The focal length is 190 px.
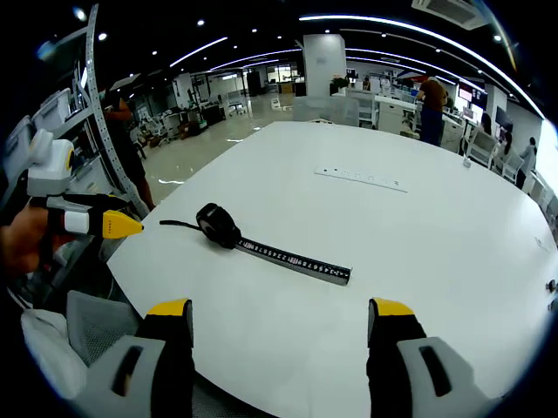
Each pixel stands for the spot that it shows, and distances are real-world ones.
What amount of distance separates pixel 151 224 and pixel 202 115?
4954mm

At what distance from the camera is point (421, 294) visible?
242 millimetres

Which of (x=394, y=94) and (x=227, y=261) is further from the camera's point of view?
(x=394, y=94)

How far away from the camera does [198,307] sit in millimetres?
275

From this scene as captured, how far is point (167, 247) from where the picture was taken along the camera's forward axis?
388 mm

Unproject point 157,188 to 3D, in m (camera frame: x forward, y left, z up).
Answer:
(2.274, 1.860, 0.396)

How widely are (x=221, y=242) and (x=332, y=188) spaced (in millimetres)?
321

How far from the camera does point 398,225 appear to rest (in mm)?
367

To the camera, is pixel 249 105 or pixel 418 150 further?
pixel 249 105

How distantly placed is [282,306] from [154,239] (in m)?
0.382

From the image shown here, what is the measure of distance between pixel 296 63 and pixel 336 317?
22.439ft

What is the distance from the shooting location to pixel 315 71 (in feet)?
14.215

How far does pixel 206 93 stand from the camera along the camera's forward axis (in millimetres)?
4565

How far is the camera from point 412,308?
0.748 feet

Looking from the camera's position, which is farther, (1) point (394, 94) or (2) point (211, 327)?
(1) point (394, 94)

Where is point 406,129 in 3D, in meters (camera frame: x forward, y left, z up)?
(2.487, -2.215, 1.534)

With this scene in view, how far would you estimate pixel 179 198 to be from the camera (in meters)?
0.541
